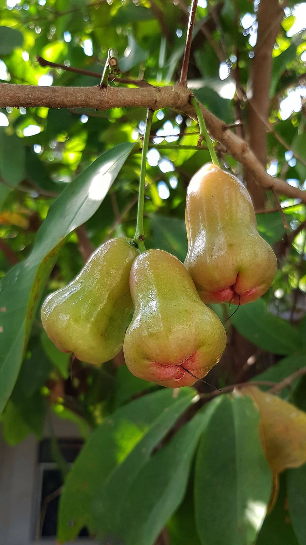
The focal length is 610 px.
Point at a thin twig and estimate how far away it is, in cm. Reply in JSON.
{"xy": [90, 72], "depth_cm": 23.9}
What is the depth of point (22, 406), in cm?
46.8
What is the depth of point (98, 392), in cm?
50.0
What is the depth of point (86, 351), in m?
0.214
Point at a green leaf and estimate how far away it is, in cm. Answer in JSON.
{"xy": [116, 463], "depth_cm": 37.4}
